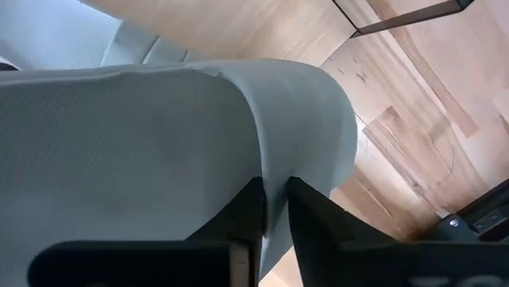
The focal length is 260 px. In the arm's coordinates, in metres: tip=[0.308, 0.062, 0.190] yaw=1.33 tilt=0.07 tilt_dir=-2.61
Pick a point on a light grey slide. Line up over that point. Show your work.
Light grey slide: pixel (159, 136)
Going straight down, the gripper lands at: (280, 190)
Error right in the picture ~ -0.061 m
Error up in the picture ~ 0.017 m
Picture right, in the arm's axes = (cos(yaw), sin(yaw)) = (cos(1.33), sin(1.33)) = (0.238, 0.971)
Picture up, in the arm's axes = (-sin(yaw), cos(yaw)) = (-0.971, 0.238)
Move = error right * picture right + error up * picture up = -0.061 * (0.238, 0.971) + 0.017 * (-0.971, 0.238) = (-0.031, -0.055) m
Goal = tip + move = (0.308, 0.062) + (-0.031, -0.055) = (0.277, 0.007) m
Distance to move = sqrt((-0.031)**2 + (-0.055)**2) = 0.063 m
Lined up to begin with (within 0.02 m)? 0.063 >= 0.02, so no
